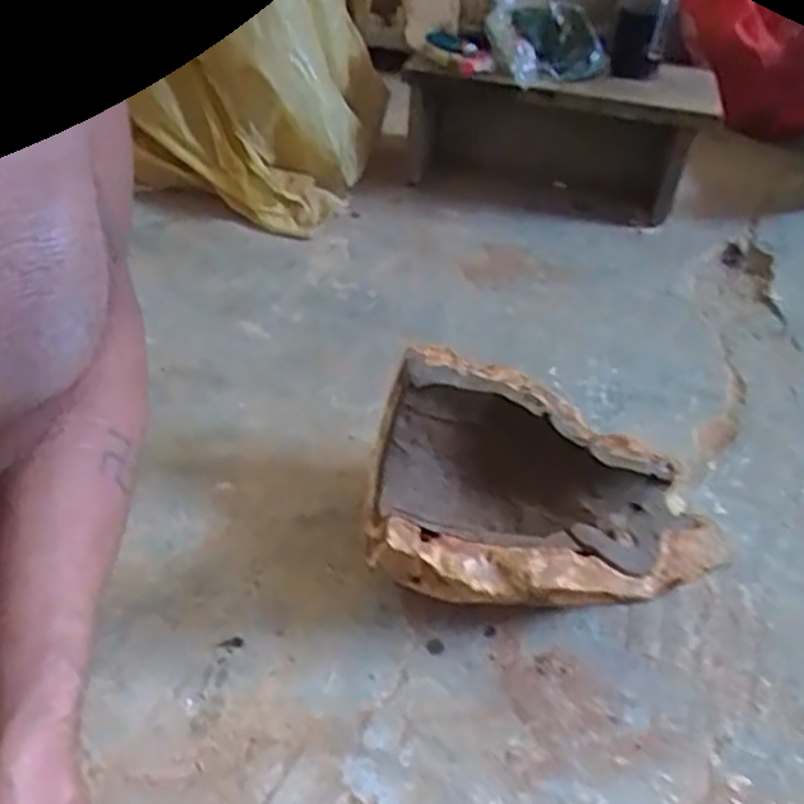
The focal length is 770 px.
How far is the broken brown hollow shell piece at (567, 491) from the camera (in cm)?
54.3
